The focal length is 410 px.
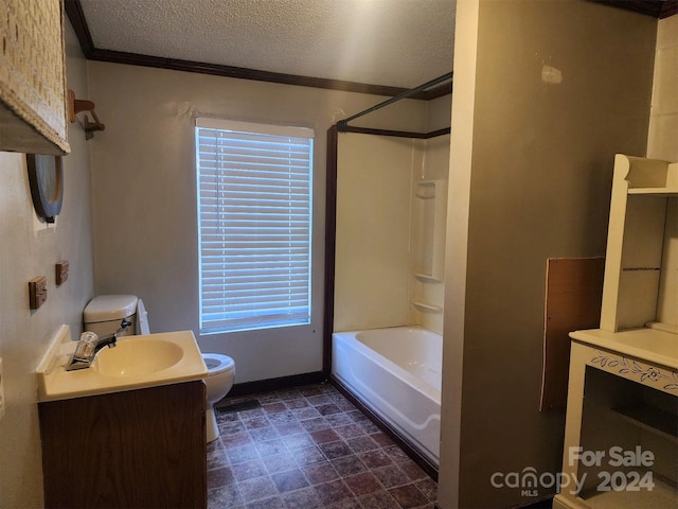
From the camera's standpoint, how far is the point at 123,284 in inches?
110

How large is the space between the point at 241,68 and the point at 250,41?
1.49 feet

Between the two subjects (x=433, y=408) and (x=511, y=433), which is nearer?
(x=511, y=433)

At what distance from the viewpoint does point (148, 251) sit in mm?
2838

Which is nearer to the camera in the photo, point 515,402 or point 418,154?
point 515,402

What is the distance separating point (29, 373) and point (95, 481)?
1.55 ft

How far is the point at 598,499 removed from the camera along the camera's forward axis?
183 centimetres

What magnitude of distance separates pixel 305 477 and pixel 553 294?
1561mm

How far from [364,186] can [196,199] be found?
1.32 meters

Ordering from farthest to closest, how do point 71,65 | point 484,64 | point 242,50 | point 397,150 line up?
point 397,150
point 242,50
point 71,65
point 484,64

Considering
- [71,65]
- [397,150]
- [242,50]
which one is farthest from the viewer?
[397,150]

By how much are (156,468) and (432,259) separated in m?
2.53

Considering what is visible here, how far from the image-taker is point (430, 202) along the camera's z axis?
11.4 feet

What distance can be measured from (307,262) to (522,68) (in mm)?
2059

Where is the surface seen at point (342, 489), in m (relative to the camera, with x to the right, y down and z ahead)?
(0.02, 1.20, 2.11)

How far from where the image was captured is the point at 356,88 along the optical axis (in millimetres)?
3262

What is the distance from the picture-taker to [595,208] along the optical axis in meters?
1.90

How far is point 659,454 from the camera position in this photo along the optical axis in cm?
194

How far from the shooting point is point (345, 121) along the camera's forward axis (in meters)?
3.16

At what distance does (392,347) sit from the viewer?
11.4 ft

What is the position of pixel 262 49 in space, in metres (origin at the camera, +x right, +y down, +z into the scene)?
(-0.48, -1.29, 2.60)

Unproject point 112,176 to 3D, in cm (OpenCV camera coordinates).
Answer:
(-149, -51, 271)

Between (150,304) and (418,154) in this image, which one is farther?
(418,154)
